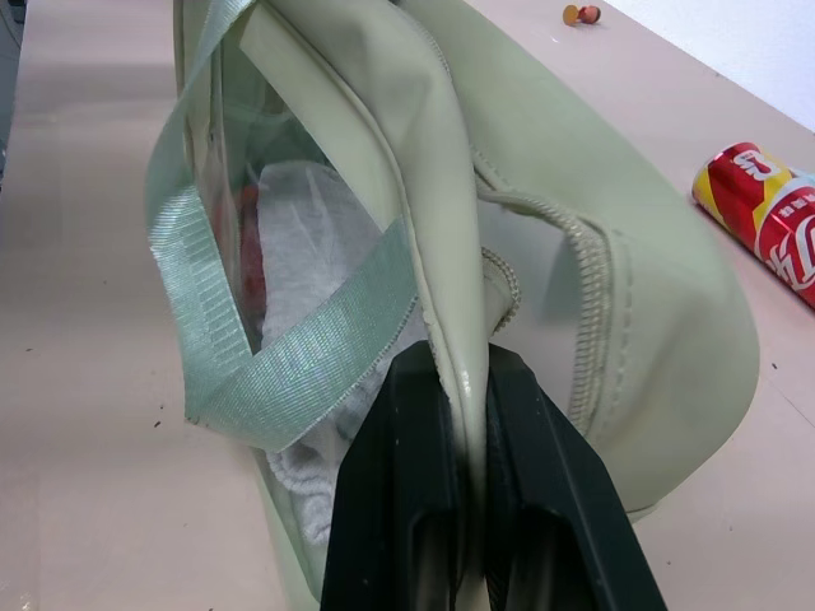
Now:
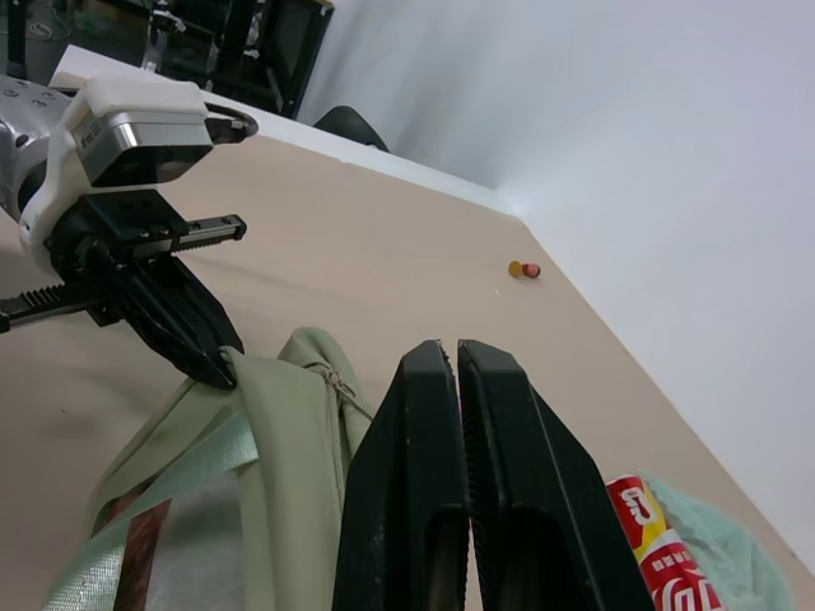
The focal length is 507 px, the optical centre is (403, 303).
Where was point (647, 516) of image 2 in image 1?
[767, 171]
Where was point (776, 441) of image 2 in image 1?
out of view
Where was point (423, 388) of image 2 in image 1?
on the gripper
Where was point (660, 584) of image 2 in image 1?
[792, 227]
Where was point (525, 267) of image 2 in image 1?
[582, 12]
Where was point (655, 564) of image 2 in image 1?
[783, 211]
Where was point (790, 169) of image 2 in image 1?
out of view
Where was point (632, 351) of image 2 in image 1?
[725, 68]
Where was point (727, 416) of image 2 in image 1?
out of view
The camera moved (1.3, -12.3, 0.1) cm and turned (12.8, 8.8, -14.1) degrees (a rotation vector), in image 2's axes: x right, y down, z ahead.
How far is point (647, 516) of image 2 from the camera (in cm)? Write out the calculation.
Same point in image 1: (767, 171)
Lens distortion: small
With the camera's turn undone = (767, 171) rotated by (-12.8, -8.8, 14.1) degrees = (662, 366)
Shift in y = 366 − 516 = -150 px
Pixels from centre = 366 − 303 = 63 px
Depth = (focal length × move down − pixels from centre × move ahead) / shift = (507 × (-12.3) − 63 × 0.1) / (-150) = (-6236.1 − 6.3) / (-150) = -6242.4 / (-150) = 41.6 cm
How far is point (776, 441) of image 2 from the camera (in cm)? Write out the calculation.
Same point in image 1: out of view, so can't triangulate
Depth by eye ≈ 57.5 cm
